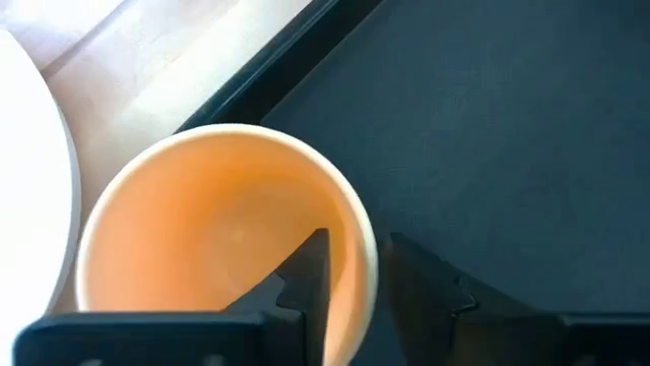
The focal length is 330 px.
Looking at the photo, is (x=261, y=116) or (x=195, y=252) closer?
(x=195, y=252)

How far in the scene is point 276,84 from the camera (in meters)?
0.198

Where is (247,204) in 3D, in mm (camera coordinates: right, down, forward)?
(-38, 9, 153)

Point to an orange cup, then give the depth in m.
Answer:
(213, 234), 0.152 m

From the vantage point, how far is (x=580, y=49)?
0.218 meters

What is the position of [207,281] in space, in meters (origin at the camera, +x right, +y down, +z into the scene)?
(-0.055, 0.043, 0.150)

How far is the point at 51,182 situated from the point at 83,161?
2.0 cm

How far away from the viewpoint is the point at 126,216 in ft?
0.359

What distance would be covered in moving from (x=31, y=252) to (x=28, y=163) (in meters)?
0.051

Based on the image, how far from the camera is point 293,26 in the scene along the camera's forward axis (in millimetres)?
197

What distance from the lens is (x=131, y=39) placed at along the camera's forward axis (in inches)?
8.06

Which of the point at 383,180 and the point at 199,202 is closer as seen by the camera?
the point at 199,202

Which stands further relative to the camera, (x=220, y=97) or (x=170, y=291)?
(x=220, y=97)

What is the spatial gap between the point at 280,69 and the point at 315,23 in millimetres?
34

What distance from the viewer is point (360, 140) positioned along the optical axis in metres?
0.205

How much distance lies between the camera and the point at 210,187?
0.439 feet

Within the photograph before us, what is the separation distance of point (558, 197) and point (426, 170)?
0.087m

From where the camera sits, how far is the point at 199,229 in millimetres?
146
